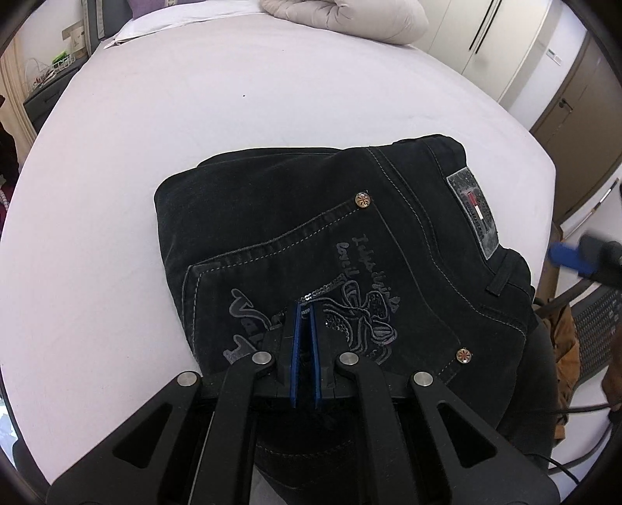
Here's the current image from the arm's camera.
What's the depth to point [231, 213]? ~135mm.
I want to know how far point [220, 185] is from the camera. ~143mm.
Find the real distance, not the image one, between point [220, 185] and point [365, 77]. ~376mm.
